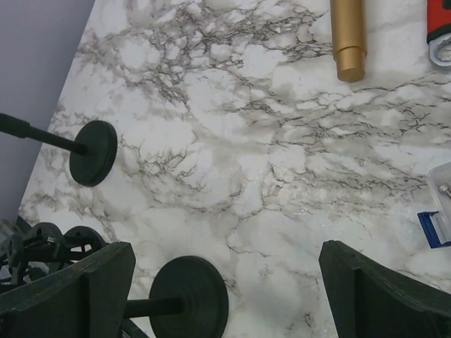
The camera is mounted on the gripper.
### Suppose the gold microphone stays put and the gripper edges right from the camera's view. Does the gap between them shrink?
Yes

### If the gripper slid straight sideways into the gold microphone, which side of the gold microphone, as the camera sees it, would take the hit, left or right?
Left

